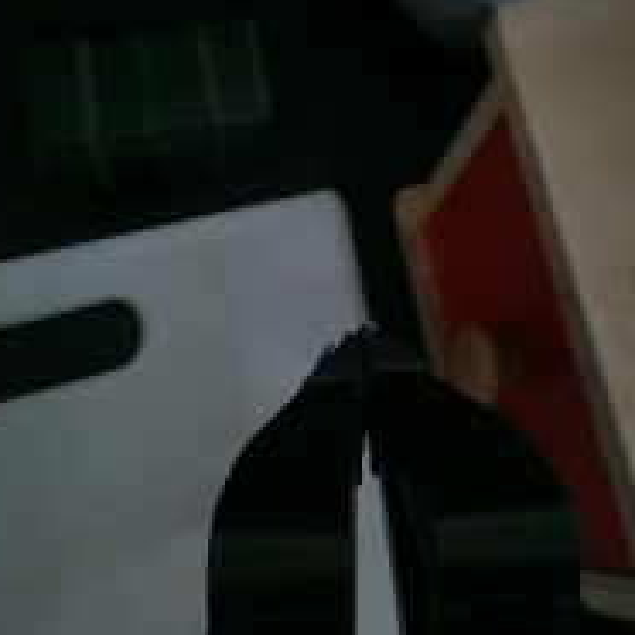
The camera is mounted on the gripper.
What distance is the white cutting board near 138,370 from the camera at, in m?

0.225

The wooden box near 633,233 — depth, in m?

0.152

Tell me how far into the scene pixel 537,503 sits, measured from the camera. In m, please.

0.073

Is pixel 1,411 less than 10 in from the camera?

yes

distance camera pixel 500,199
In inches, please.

7.4

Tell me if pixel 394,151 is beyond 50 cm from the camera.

no

